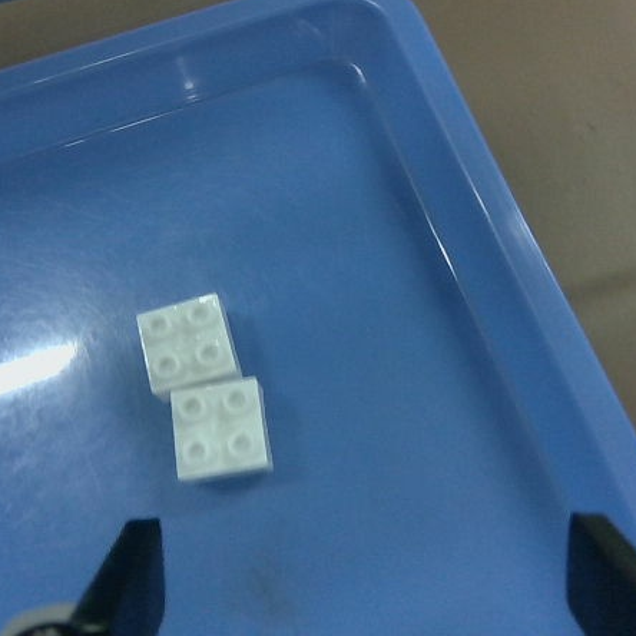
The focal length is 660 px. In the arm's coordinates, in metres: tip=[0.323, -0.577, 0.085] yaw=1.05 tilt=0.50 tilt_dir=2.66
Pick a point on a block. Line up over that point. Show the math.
Block: pixel (218, 420)
Going straight down, the gripper lands at: (353, 550)
Offset right in the picture ≈ -0.048 m
Offset up in the picture ≈ 0.043 m
Picture right, in the arm's axes = (cos(yaw), sin(yaw)) = (cos(1.05), sin(1.05)) = (0.498, 0.867)
Picture up, in the arm's axes = (-sin(yaw), cos(yaw)) = (-0.867, 0.498)
Move = offset right · picture right + offset up · picture up = -0.048 · (0.498, 0.867) + 0.043 · (-0.867, 0.498) = (-0.061, -0.020) m
New position = tip + move = (0.323, -0.577) + (-0.061, -0.020) = (0.262, -0.597) m
Distance to move = √((-0.061)² + (-0.020)²) = 0.064 m
Lined up to begin with (within 0.02 m)? 0.064 ≥ 0.02, so no
